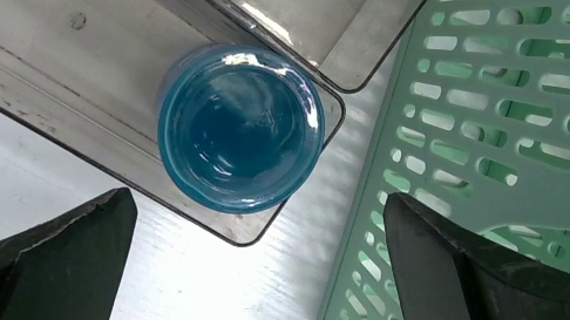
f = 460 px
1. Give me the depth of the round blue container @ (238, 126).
approximately 0.175 m
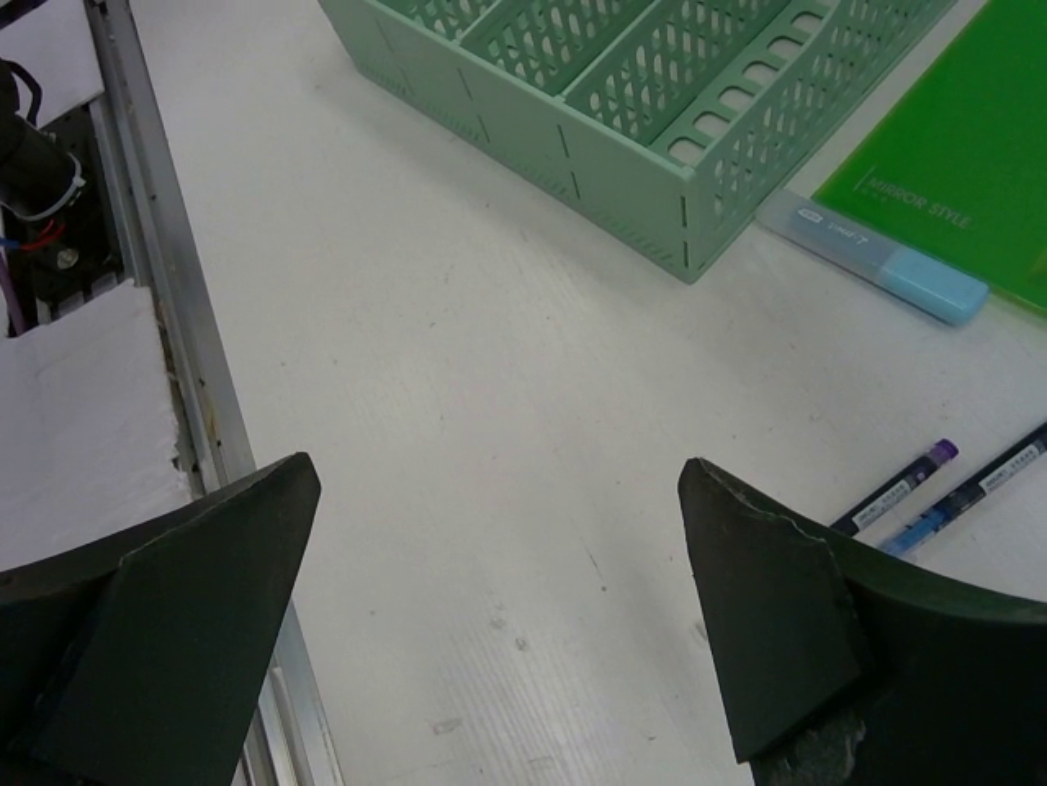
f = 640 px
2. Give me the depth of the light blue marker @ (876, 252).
approximately 0.320 m
